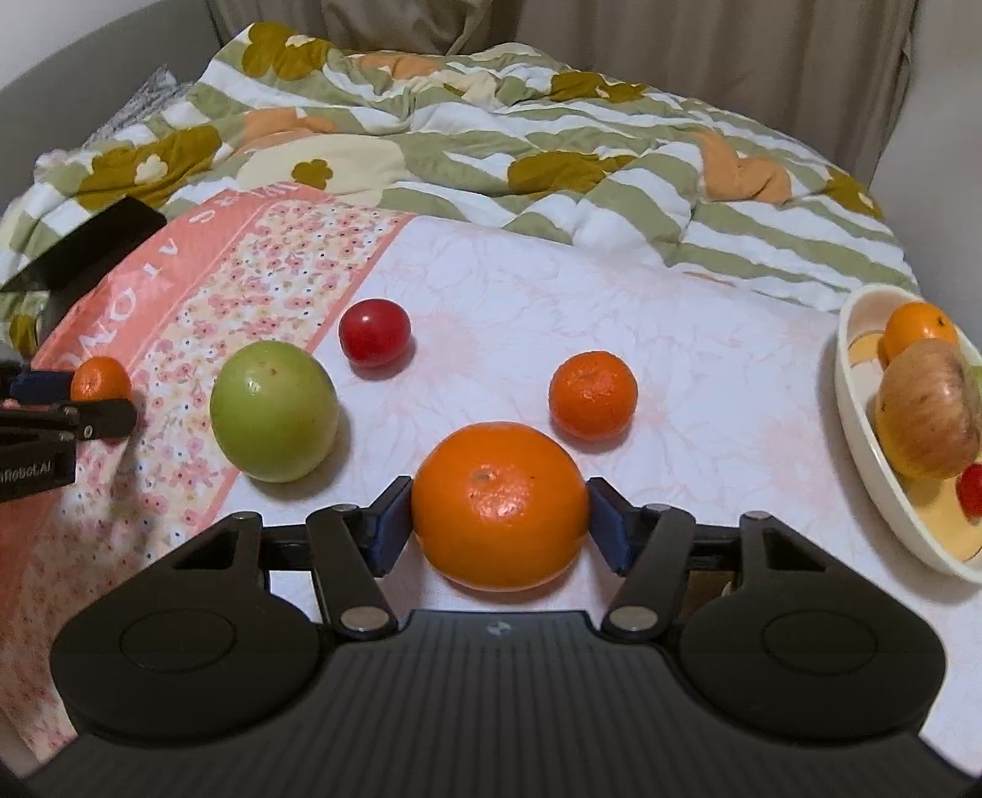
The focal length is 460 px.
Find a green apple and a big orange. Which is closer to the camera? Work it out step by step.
Green apple: at (274, 410), depth ≈ 14.5 cm
Big orange: at (501, 505), depth ≈ 11.5 cm
Depths: 11.5 < 14.5
Answer: big orange
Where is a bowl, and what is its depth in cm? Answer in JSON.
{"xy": [872, 455], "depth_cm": 14.9}
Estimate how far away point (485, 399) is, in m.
0.200
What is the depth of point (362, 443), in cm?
18.6
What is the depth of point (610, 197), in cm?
52.8
